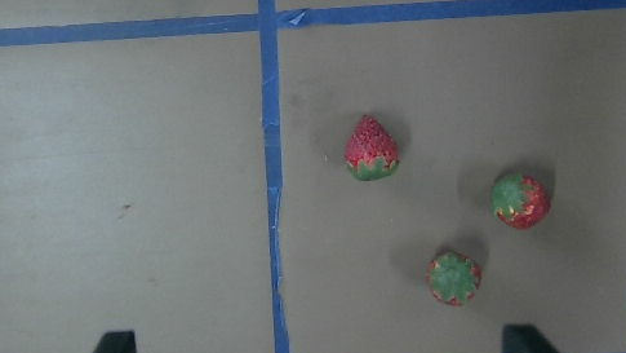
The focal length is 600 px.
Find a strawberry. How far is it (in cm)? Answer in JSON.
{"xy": [369, 153], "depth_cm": 33.5}
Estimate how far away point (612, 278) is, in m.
0.384
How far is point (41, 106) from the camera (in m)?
0.355
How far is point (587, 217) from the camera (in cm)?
37.3
